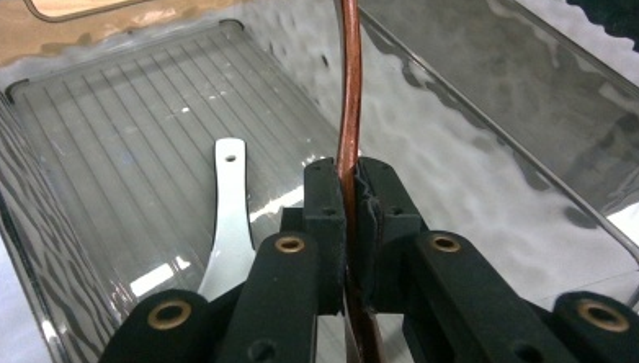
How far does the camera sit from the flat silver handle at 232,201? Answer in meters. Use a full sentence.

From the viewpoint of this photo, the flat silver handle at 232,201 is 0.165 m away.

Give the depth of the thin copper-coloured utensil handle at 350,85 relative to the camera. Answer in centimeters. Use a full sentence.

The distance from the camera to the thin copper-coloured utensil handle at 350,85 is 10.3 cm.

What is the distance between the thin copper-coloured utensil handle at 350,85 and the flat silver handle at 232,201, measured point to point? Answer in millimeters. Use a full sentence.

The segment joining the thin copper-coloured utensil handle at 350,85 and the flat silver handle at 232,201 has a length of 87 mm.

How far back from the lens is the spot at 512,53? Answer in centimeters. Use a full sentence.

Seen from the camera, the spot at 512,53 lies at a depth of 20.5 cm.

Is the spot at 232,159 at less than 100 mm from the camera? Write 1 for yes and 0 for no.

0

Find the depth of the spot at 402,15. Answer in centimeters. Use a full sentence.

In this image, the depth of the spot at 402,15 is roughly 25.0 cm.

